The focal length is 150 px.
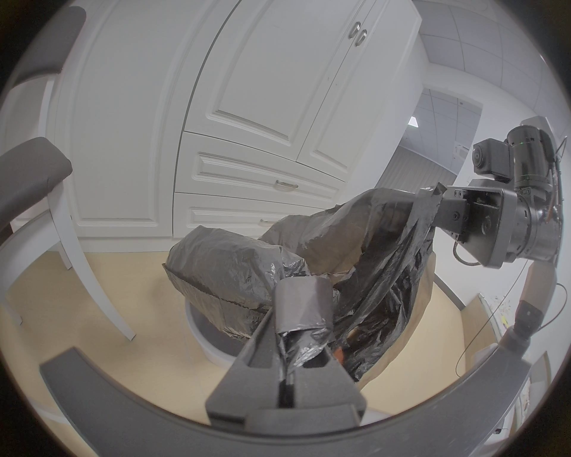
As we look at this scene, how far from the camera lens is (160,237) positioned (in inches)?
18.10

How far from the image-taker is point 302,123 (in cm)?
47.3

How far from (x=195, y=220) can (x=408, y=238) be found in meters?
0.580

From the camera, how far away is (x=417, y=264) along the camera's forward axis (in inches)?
4.08

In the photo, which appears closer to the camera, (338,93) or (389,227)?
(389,227)

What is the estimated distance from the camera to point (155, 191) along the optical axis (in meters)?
0.366

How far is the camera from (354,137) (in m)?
0.628

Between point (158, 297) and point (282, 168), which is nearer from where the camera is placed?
point (158, 297)

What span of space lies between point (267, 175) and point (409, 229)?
0.510 metres

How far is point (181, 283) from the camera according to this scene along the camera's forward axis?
0.142 m

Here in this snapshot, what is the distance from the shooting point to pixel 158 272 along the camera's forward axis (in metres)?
0.430

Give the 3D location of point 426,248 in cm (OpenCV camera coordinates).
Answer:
(11.8, 1.7, 10.0)

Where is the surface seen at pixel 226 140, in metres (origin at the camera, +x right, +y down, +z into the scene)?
(-0.174, -0.258, 0.396)

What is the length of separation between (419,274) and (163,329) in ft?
1.792

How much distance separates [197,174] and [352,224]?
45.7 cm

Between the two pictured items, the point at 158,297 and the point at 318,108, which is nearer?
the point at 158,297

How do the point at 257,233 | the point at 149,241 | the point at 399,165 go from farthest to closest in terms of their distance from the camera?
the point at 399,165 > the point at 257,233 > the point at 149,241

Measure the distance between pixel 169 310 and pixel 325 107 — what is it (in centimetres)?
85.2

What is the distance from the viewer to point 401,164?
4.891 meters

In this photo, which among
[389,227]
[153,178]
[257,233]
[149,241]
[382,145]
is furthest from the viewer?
[382,145]

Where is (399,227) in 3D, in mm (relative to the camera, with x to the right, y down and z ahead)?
(93, -1, 108)

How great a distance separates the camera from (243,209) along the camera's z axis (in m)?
0.583

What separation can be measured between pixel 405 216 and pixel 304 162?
1.806 ft
